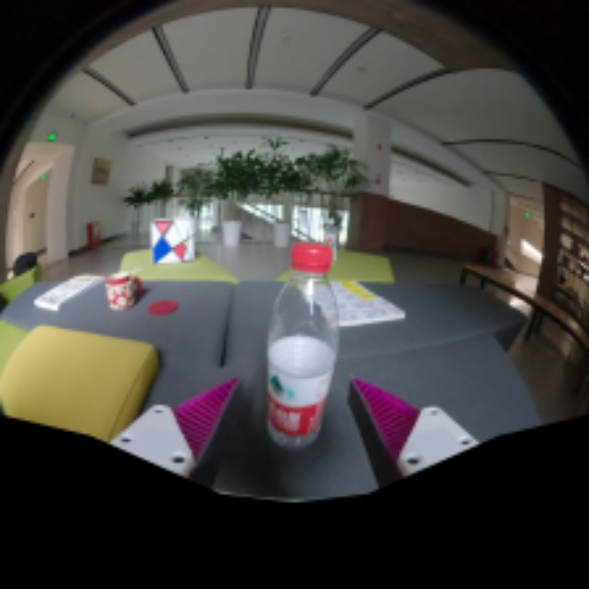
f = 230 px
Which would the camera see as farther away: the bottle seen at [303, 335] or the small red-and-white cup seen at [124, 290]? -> I'd go with the small red-and-white cup.
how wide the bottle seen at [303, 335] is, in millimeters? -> Approximately 58 millimeters.
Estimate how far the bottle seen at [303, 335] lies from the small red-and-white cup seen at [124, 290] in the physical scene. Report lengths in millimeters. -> About 577 millimeters.
